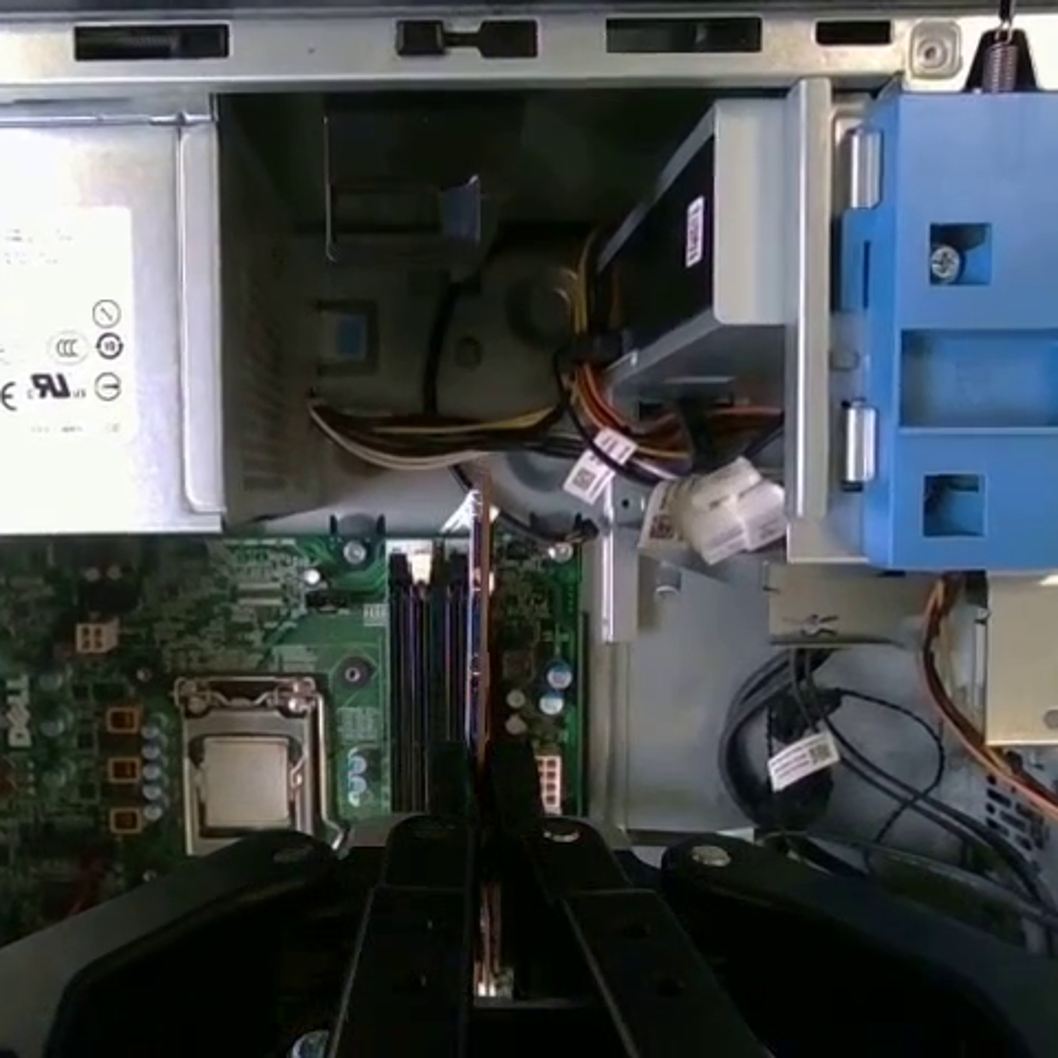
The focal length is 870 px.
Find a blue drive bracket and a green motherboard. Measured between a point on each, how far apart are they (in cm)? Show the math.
Blue drive bracket: pixel (979, 263), depth ≈ 15.1 cm
Green motherboard: pixel (137, 704), depth ≈ 31.1 cm
Offset in the image plane ≈ 22.5 cm
Depth offset = 31.1 − 15.1 = 16.0 cm
Straight-line distance = √(offset in the image plane² + depth offset²) = √(22.5² + 16.0²) = 27.6 cm
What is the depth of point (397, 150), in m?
0.16
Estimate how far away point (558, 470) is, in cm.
31.7
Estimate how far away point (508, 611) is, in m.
0.31
